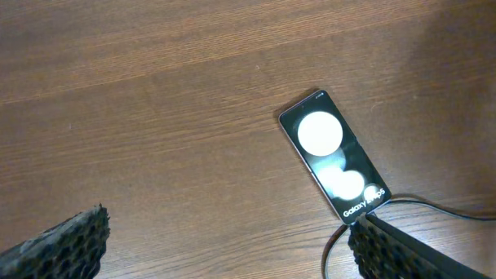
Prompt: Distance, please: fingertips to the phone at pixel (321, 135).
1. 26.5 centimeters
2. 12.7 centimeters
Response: 1

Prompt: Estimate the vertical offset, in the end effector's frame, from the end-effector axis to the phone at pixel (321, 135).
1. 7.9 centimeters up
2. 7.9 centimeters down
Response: 2

